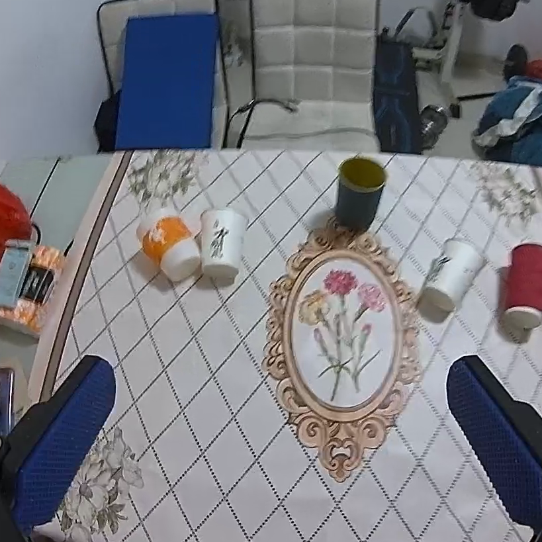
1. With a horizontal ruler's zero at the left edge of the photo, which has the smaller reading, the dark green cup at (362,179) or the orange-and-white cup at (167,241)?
the orange-and-white cup
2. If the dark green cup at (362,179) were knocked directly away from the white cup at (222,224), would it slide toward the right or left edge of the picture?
right
